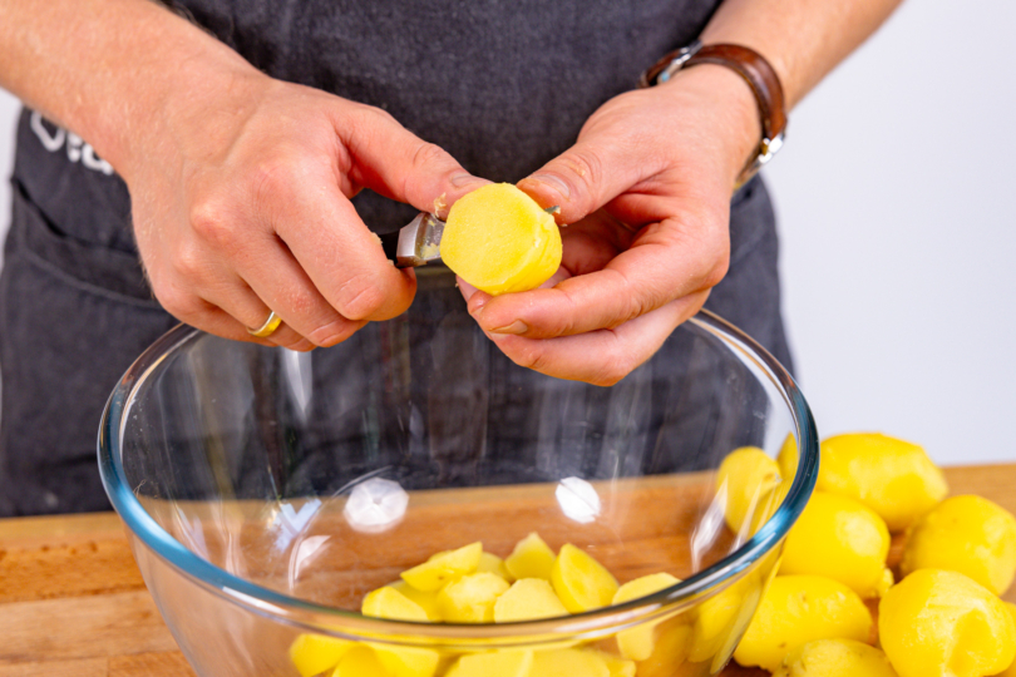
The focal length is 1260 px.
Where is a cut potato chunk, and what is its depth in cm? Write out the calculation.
Position in the image: (501, 240)
Opposite edges: (448, 220), (560, 262)
Size in the image = √((560 - 448)² + (262 - 220)²) = 120 px
Real size ≈ 4.3 cm
Distance from the camera = focal length × real size / size in the image = 1260 × 4.3 / 120 = 45.1 cm
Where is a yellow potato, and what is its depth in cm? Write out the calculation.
Position in the image: (882, 475)
Opposite edges: (822, 453), (942, 498)
Size in the image = √((942 - 822)² + (498 - 453)²) = 128 px
Real size ≈ 5.7 cm
Distance from the camera = focal length × real size / size in the image = 1260 × 5.7 / 128 = 56.1 cm
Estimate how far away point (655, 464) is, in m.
0.570
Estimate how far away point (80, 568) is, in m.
0.554
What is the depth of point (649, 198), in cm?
52.5
